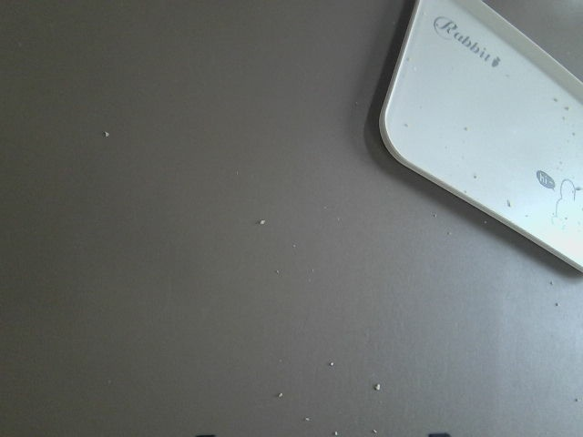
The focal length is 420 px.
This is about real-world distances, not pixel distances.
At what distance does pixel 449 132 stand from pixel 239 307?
248 millimetres

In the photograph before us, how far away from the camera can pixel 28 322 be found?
22.1 cm

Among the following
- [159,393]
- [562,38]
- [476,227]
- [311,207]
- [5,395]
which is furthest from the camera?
[562,38]

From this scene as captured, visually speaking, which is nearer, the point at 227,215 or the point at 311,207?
the point at 227,215

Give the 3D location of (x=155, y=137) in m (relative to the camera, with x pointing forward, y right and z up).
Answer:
(0.271, -0.087, 0.054)

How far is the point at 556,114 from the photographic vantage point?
458mm

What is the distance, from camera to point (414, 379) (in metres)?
0.311

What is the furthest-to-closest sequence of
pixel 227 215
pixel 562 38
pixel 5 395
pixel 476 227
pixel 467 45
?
pixel 562 38
pixel 467 45
pixel 476 227
pixel 227 215
pixel 5 395

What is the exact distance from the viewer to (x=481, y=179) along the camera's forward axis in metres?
0.385

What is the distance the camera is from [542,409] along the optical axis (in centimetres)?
35.8

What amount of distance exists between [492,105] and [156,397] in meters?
0.389

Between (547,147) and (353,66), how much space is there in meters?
0.236

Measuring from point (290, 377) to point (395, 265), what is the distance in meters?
0.118

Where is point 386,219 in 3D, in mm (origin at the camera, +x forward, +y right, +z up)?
(333, 74, 1)

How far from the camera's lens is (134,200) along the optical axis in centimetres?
25.7

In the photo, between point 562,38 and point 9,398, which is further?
point 562,38

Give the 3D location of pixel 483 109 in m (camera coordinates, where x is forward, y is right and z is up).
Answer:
(0.408, 0.184, 0.107)

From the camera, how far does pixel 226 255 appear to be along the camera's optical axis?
0.273 m

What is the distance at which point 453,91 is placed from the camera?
39.6 cm

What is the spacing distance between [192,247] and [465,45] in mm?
337

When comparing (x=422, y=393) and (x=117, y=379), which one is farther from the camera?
(x=422, y=393)

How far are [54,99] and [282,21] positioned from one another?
0.179 m

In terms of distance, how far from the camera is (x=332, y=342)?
29.1cm
